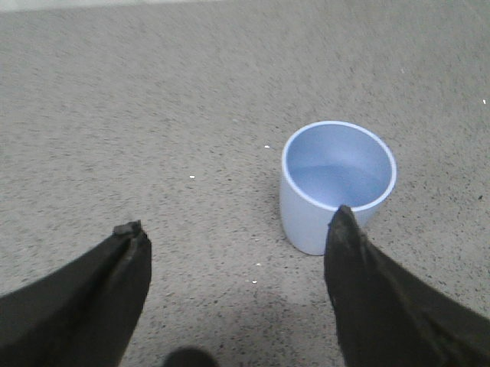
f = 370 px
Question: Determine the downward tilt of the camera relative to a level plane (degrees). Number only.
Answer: 57

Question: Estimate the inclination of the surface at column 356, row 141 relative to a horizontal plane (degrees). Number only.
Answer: 83

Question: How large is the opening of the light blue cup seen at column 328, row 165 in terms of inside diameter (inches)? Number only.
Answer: 2.8

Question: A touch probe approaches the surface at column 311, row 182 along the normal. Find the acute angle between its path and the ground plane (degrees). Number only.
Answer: 7

